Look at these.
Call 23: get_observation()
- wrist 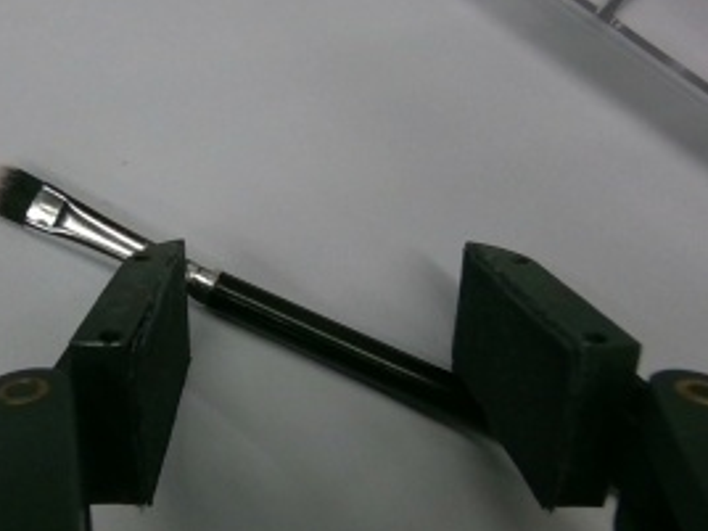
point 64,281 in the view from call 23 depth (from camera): 105 millimetres
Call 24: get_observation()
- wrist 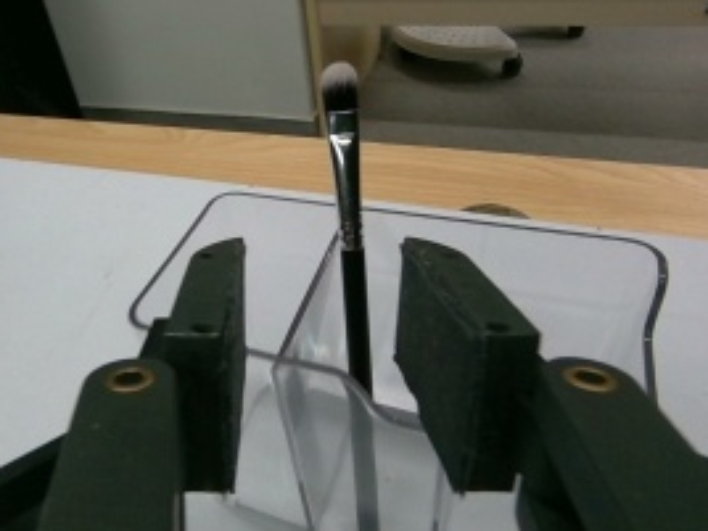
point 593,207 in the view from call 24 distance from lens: 361 millimetres
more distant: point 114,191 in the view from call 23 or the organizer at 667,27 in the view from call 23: the organizer at 667,27 in the view from call 23
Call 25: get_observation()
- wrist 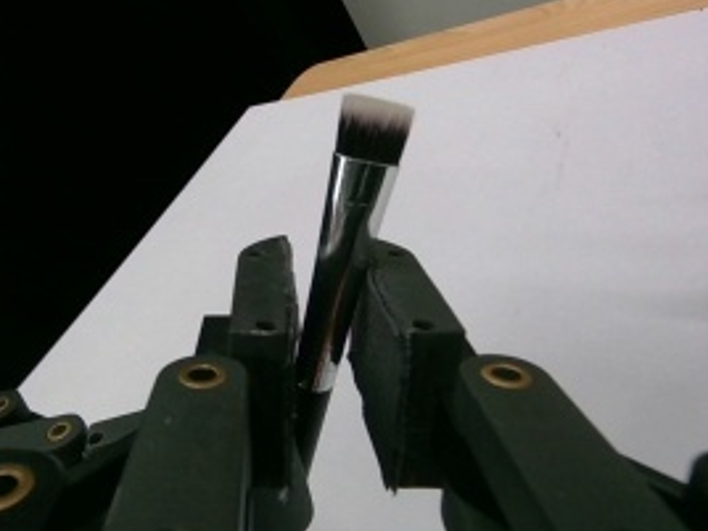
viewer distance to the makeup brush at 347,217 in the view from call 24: 169 millimetres
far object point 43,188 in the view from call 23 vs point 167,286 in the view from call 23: point 43,188 in the view from call 23
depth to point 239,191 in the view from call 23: 115 millimetres
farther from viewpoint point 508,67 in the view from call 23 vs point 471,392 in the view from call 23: point 508,67 in the view from call 23
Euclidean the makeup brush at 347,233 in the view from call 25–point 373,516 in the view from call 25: 179 millimetres
